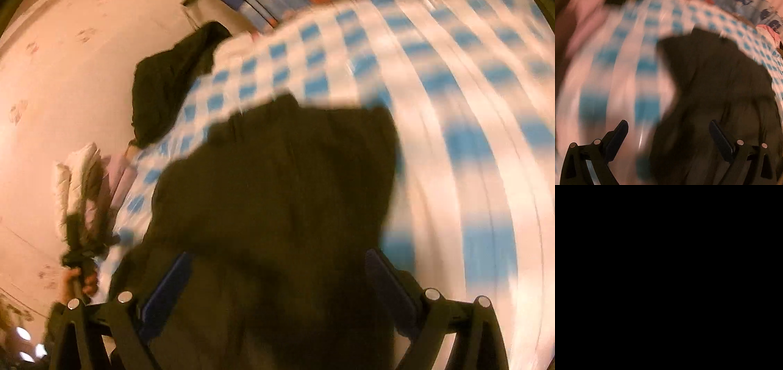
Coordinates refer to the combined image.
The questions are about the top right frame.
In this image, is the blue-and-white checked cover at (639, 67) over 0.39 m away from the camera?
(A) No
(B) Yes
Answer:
(A) No
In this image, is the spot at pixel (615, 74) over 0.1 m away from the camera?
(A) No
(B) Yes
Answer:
(B) Yes
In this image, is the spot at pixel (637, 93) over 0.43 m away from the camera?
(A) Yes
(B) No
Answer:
(B) No
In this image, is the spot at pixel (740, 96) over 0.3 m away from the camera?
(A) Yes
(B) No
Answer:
(B) No
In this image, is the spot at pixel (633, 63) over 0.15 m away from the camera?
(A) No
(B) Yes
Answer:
(B) Yes
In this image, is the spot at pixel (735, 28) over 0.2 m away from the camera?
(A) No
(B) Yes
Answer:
(B) Yes
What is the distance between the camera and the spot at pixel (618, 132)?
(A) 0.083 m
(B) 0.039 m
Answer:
(A) 0.083 m
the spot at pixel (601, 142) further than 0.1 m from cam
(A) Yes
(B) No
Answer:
(B) No
